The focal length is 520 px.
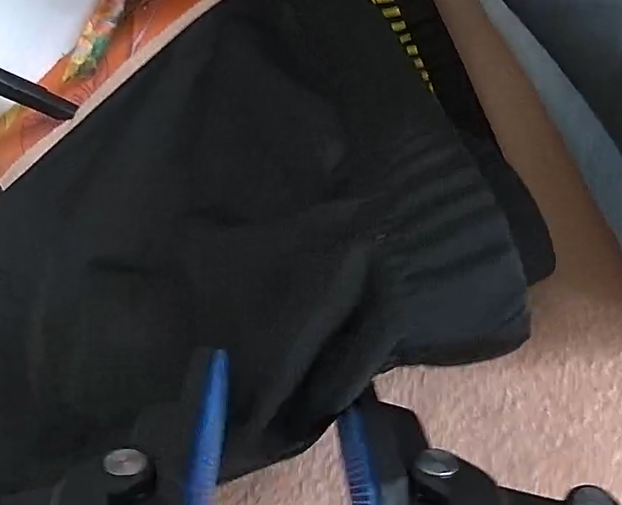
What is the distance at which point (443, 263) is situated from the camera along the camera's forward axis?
12.5cm

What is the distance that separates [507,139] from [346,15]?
6.8 centimetres

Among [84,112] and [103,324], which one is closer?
[103,324]

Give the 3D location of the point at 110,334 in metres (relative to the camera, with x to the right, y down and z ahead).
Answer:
(-0.078, 0.033, 0.193)

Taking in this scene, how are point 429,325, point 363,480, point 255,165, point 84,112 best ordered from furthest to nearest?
point 84,112 → point 255,165 → point 429,325 → point 363,480

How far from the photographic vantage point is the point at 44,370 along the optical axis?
0.207m

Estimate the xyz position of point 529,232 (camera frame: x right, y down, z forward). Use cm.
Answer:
(6.1, -0.5, 13.7)

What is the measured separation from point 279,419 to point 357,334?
1.12 inches

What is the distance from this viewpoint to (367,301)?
128 millimetres

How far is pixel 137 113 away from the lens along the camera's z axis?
23.7 cm

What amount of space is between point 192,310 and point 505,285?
0.103 m

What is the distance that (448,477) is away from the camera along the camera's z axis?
2.90 inches

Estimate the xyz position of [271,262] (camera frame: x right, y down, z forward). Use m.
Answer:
(-0.012, 0.003, 0.159)

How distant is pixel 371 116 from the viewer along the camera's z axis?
0.499 ft

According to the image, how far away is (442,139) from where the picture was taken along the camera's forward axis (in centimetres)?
13.9

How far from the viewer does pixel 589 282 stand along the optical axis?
0.132 metres

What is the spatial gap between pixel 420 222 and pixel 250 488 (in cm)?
10.0

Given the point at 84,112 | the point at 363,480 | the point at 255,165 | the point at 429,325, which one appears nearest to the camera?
the point at 363,480

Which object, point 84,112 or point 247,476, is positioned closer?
point 247,476

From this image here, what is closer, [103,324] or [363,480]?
[363,480]

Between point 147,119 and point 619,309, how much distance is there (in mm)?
207

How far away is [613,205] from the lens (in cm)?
11.5

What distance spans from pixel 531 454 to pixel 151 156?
0.188m
